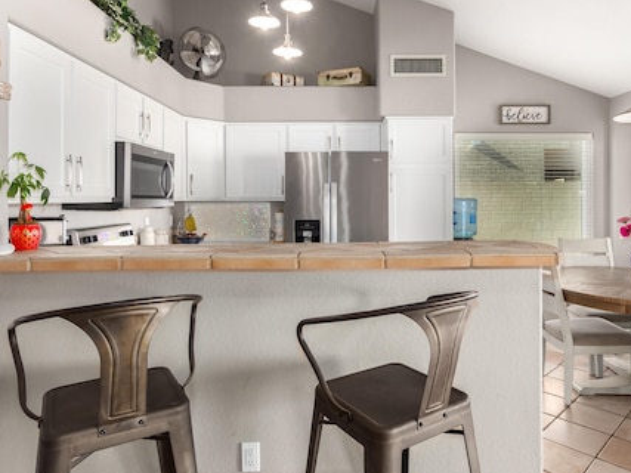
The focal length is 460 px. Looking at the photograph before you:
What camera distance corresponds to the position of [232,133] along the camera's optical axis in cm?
445

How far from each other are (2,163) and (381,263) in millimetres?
1421

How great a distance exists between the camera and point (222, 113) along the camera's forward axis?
4429 mm

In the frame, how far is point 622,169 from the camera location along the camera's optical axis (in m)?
4.40

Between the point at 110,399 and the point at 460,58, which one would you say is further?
the point at 460,58

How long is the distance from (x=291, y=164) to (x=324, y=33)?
1.64 meters

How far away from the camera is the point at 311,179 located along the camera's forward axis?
13.2 ft

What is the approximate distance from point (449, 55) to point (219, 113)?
7.18ft

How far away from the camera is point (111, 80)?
2.78 meters

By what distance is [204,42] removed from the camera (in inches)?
169

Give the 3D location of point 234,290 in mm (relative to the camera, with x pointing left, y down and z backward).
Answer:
(273, 181, -1635)

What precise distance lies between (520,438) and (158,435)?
1.18 metres

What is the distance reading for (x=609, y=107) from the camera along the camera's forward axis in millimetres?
4477

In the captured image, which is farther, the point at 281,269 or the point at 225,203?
the point at 225,203

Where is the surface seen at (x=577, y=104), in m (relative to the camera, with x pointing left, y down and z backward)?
(-2.70, -1.36, -4.49)

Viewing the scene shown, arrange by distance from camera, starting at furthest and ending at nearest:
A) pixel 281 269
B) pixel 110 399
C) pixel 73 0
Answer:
pixel 73 0
pixel 281 269
pixel 110 399

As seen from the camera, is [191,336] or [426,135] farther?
[426,135]

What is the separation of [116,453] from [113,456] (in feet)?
0.04

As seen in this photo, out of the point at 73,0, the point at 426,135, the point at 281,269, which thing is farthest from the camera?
the point at 426,135

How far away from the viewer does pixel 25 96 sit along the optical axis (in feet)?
6.79

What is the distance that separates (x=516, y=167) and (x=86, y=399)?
4.39 meters

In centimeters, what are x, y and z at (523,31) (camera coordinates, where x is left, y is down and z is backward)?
(-180, -177, -376)

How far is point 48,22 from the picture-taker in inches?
84.1
